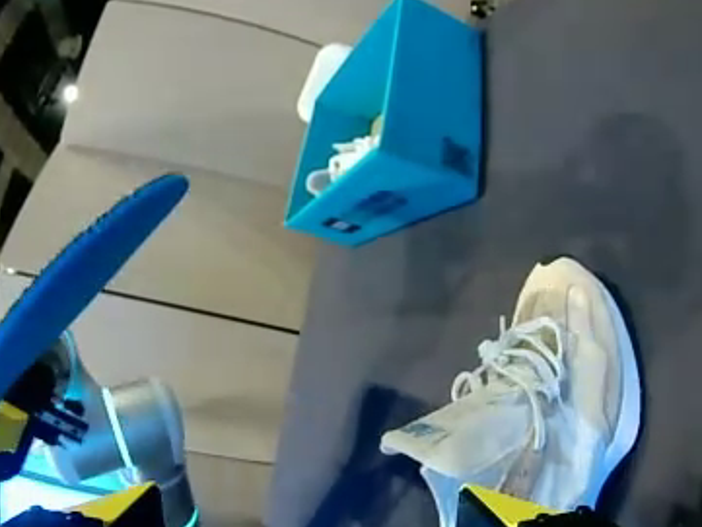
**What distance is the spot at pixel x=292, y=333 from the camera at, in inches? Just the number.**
67

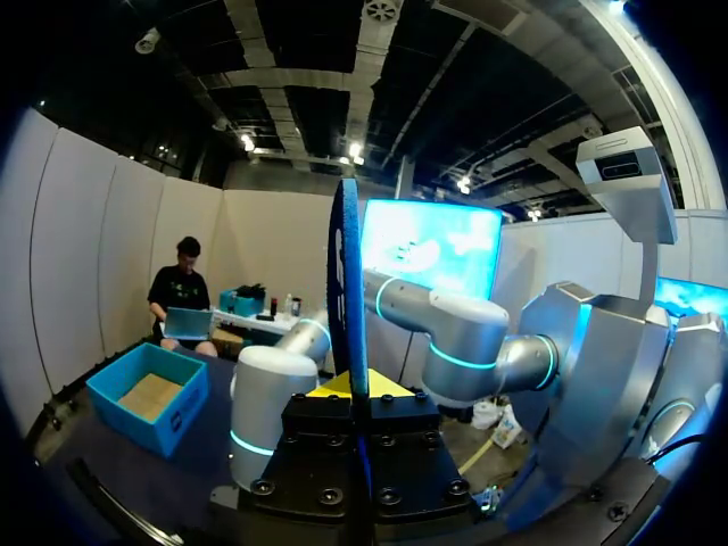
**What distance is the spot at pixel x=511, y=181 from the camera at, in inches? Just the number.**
183

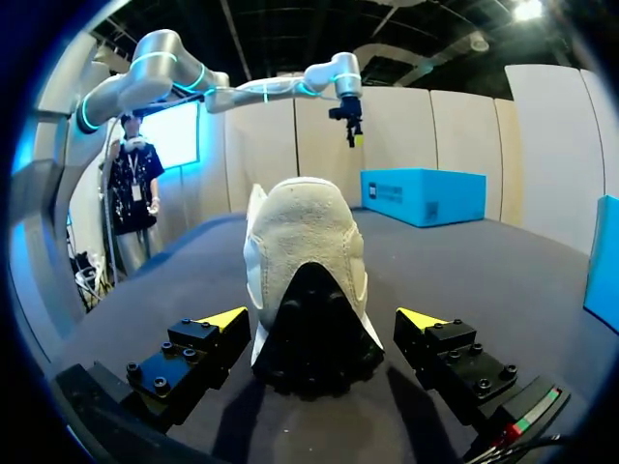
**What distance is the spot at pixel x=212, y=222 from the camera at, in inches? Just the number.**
27

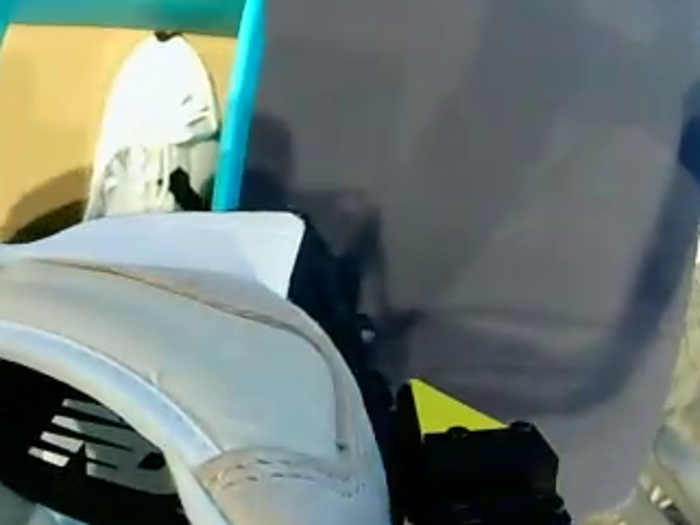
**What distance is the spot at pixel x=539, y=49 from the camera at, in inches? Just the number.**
18

